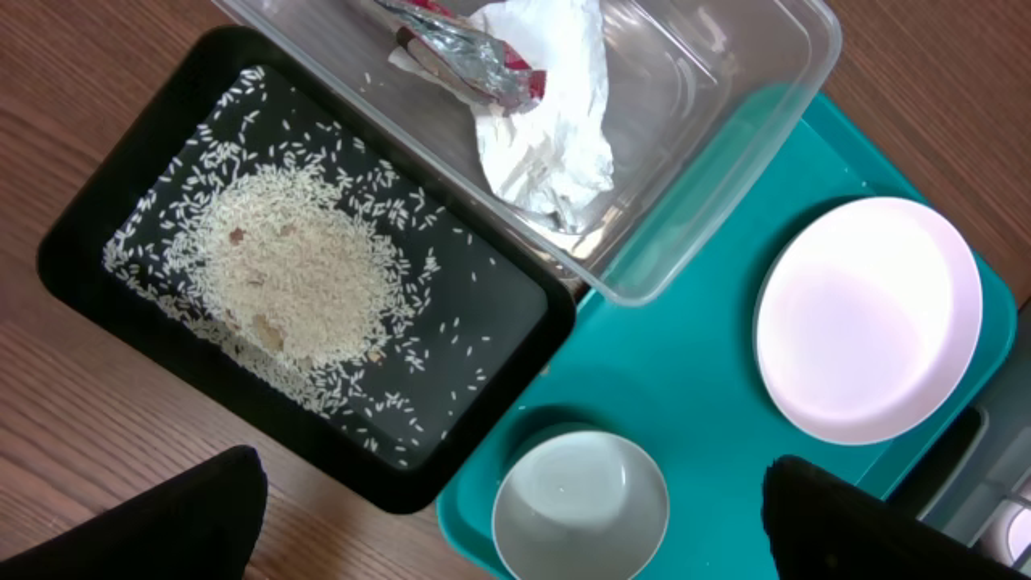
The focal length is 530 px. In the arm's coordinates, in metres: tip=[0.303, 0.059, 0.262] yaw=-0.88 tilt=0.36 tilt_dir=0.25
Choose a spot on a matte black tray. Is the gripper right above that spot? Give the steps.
Matte black tray: pixel (485, 300)
Spot straight below the gripper: (453, 290)
Error right in the image ≈ 0.022 m
Error up in the image ≈ -0.008 m
Image right, in the arm's axes = (cos(yaw), sin(yaw)) = (cos(-0.88), sin(-0.88)) = (0.637, -0.771)
Image up, in the arm's axes = (-sin(yaw), cos(yaw)) = (0.771, 0.637)
Move = error right · image right + error up · image up = 0.022 · (0.637, -0.771) + (-0.008) · (0.771, 0.637) = (0.008, -0.022) m
New position = tip + move = (0.303, 0.059) + (0.008, -0.022) = (0.311, 0.037) m
Length of the move = √(0.008² + (-0.022)²) = 0.023 m
Lined up (within 0.02 m)? 0.023 ≥ 0.02, so no
